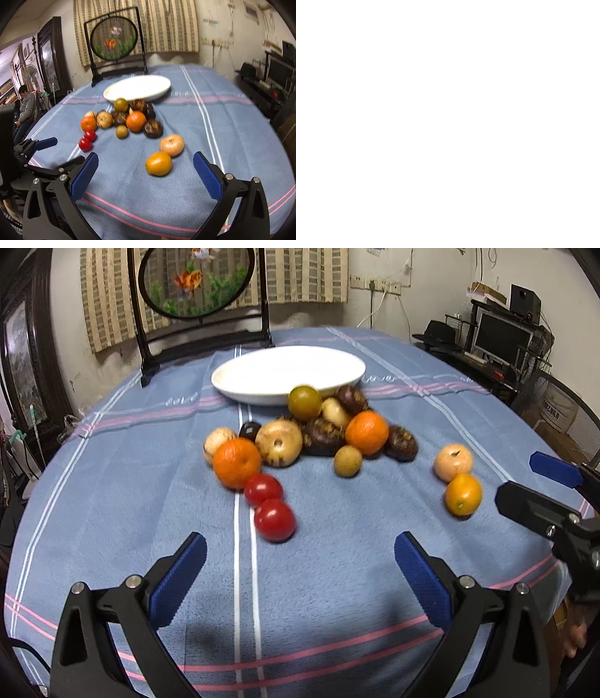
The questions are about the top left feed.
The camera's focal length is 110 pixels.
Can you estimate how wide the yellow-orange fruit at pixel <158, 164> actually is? Probably around 40 millimetres.
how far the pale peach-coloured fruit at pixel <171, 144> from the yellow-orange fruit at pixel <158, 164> Best guess: 42 millimetres.
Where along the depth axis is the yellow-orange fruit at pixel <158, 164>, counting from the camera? Somewhere near 154 millimetres.
